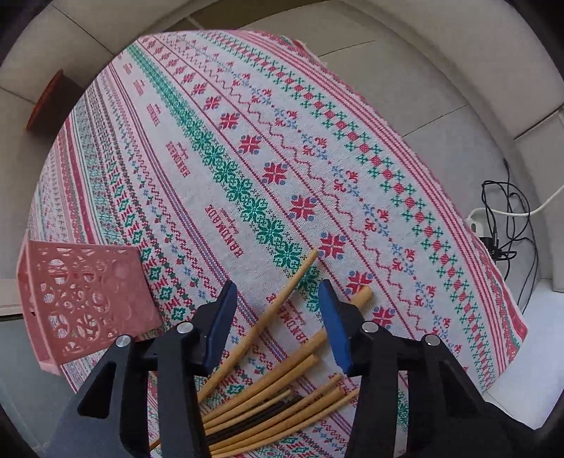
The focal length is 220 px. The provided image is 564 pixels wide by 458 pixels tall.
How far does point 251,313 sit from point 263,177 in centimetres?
9.0

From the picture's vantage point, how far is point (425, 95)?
14.46 inches

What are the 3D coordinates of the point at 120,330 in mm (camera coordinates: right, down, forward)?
(-102, 63, 103)

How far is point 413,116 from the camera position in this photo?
0.37 meters

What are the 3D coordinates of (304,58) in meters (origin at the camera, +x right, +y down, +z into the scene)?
(0.023, -0.154, 0.146)

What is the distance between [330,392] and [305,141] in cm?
17.9

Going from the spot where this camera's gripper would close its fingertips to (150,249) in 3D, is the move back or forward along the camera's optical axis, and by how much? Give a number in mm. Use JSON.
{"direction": "forward", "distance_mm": 24}

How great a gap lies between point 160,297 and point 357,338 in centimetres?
14.7

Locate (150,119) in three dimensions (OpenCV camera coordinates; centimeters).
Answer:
(-12.5, -11.1, 16.5)

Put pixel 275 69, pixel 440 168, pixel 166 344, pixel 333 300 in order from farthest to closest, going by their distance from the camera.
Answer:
pixel 440 168 > pixel 275 69 > pixel 333 300 > pixel 166 344

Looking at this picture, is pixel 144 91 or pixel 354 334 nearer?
pixel 354 334

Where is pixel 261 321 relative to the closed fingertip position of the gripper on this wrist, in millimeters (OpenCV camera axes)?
(-12, 21, 3)

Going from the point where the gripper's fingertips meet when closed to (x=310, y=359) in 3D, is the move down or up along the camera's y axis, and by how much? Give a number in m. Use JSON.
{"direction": "down", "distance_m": 0.047}

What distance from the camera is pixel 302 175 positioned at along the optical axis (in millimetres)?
136

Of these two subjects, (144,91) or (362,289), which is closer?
(362,289)

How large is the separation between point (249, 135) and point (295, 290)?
0.11 metres

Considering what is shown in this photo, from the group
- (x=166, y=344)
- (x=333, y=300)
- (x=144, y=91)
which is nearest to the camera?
(x=166, y=344)

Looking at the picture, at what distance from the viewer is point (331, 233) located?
0.13 m

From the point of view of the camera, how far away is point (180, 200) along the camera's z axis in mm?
151

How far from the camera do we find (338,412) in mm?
121

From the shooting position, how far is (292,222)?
135 millimetres

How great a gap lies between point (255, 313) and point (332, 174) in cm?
10.3

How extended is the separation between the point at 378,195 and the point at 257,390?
0.16 metres

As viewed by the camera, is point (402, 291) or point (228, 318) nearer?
point (228, 318)

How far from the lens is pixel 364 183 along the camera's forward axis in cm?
12.8

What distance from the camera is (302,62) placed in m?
0.14

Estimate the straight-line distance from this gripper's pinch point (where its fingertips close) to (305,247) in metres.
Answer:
0.03
